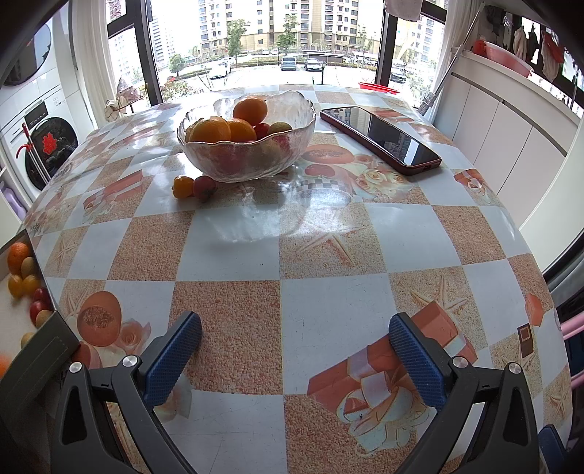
Prompt: Now find how far the dark phone at 383,139 is from the point at 405,104. (Unit: inches)
Response: The vector from the point at 405,104 to the dark phone at 383,139 has a length of 9.1 inches.

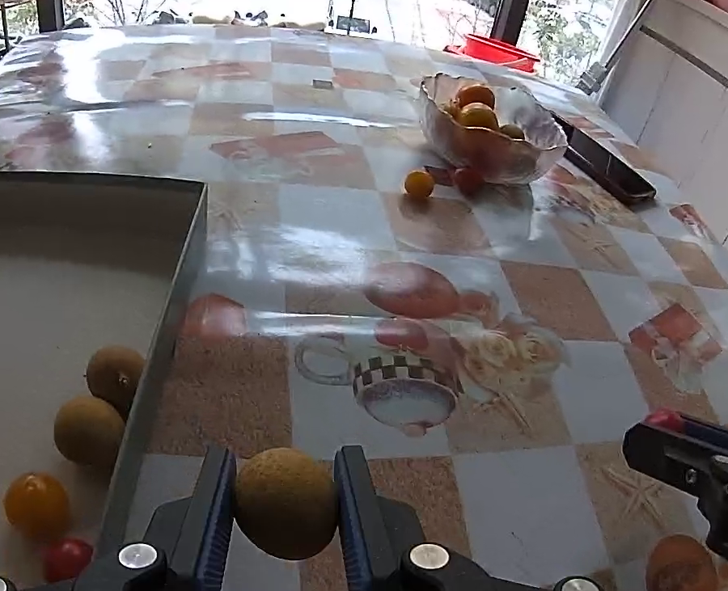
Prompt: Now find how far the small red tomato at 69,559 is from the point at 480,548. (Unit: inches)
Response: The vector from the point at 480,548 to the small red tomato at 69,559 has a length of 5.9 inches.

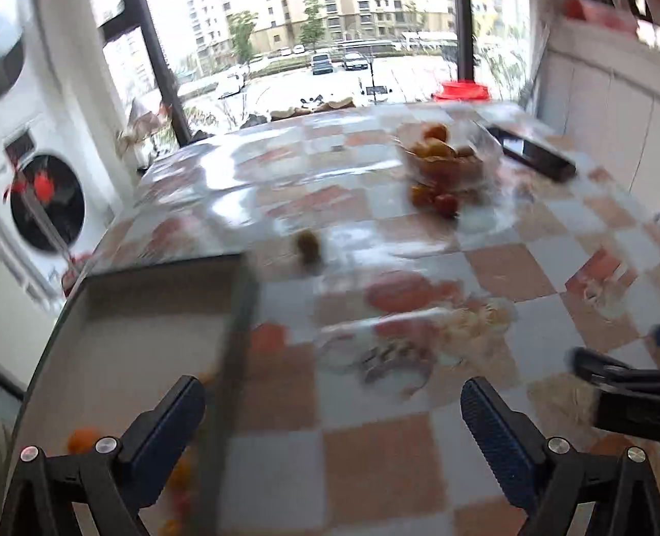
Prompt: Now find how far the point at 548,109 is from the grey tray at 150,317. (Unit: inches)
Response: The vector from the grey tray at 150,317 to the point at 548,109 has a length of 86.5 inches.

